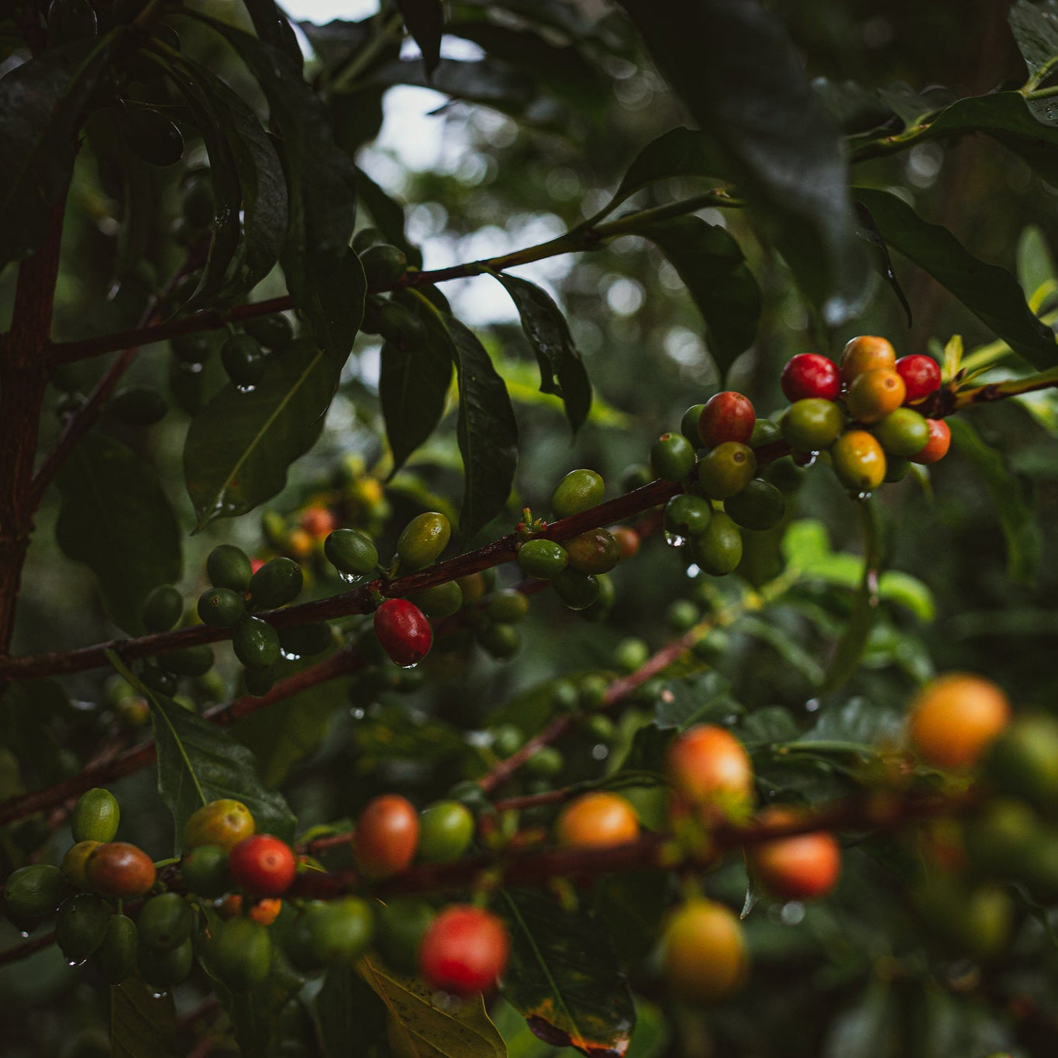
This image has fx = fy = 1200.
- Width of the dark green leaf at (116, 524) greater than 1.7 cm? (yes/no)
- Yes.
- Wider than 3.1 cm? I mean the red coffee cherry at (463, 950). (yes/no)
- No.
